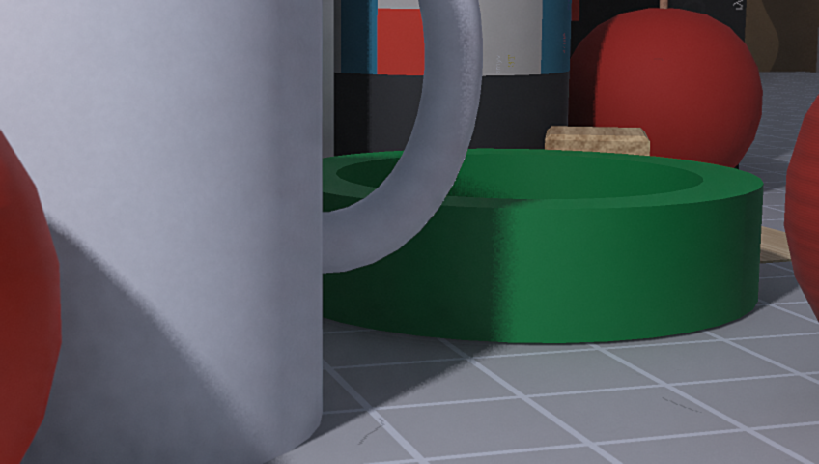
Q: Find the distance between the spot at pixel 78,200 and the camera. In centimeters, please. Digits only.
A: 16.8
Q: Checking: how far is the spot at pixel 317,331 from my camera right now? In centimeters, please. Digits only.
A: 20.1
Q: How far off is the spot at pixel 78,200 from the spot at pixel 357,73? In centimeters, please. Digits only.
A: 21.5
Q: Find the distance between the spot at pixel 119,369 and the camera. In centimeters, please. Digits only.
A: 17.3
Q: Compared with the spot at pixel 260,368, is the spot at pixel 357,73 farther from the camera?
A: yes
